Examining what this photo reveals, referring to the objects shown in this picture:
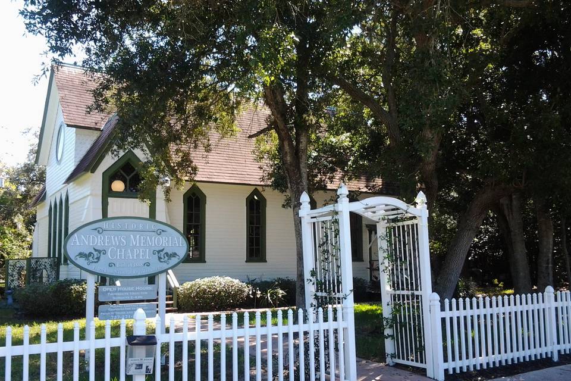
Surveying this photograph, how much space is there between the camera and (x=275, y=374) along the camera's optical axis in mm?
8227

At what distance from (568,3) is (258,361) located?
11.0 metres

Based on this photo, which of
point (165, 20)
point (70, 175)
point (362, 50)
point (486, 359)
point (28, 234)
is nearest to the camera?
point (486, 359)

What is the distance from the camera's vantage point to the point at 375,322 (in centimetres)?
1345

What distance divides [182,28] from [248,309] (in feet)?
31.6

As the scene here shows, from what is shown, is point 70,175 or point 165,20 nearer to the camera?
point 165,20

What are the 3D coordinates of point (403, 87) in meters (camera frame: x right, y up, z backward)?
(2.95, 2.58, -13.29)

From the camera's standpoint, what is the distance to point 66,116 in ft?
61.1

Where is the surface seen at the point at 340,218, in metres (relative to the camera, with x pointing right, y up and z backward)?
(0.81, -0.41, -7.86)

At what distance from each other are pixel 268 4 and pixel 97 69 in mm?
4323

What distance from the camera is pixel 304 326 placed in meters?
6.99

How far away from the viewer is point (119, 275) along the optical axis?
761 centimetres

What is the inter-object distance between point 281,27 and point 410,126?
10.4ft

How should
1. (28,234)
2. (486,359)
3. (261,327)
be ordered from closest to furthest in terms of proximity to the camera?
(261,327)
(486,359)
(28,234)

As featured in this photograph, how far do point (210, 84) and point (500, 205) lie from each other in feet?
29.3

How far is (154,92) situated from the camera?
1149 cm

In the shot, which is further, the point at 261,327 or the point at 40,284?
the point at 40,284

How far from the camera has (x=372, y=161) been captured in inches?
609

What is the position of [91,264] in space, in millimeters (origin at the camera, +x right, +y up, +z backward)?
(-2711, -1037, -7445)

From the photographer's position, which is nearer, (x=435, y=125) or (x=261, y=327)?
(x=261, y=327)

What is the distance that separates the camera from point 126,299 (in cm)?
773

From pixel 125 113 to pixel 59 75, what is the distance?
36.1 feet

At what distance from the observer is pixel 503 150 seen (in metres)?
11.9
